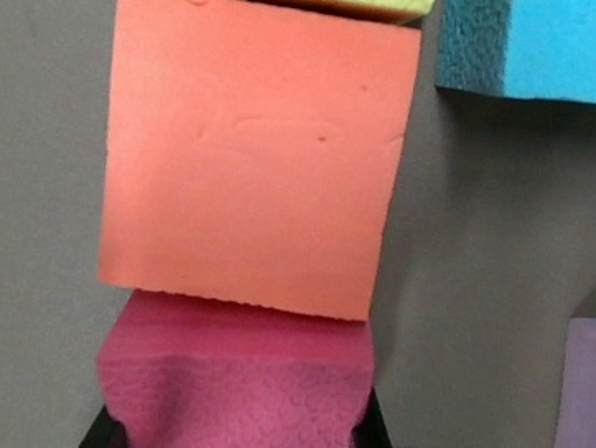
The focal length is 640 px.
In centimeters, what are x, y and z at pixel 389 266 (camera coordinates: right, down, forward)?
(2.8, 1.3, 19.7)

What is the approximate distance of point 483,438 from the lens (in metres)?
0.214

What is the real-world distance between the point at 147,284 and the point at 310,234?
0.112 feet

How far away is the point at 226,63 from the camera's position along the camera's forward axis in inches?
4.51

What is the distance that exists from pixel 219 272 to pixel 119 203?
2.4 centimetres

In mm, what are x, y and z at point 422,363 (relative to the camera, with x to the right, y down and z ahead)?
(39, 44, 206)

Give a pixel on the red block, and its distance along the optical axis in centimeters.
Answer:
(242, 443), 13.3 centimeters

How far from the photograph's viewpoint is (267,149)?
11.9cm

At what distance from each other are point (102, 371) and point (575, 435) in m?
0.148

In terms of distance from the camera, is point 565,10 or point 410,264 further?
point 410,264

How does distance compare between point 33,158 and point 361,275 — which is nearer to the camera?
point 361,275

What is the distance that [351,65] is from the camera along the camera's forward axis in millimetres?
115

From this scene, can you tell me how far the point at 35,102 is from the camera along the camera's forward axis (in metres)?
0.182

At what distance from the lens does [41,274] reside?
0.637 feet

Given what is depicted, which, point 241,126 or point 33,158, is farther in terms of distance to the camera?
point 33,158

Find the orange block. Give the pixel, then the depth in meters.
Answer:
(249, 168), 0.121 meters

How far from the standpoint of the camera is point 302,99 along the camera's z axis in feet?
0.383

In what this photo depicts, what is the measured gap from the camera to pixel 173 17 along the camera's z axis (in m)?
0.112

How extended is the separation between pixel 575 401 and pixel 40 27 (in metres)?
0.195
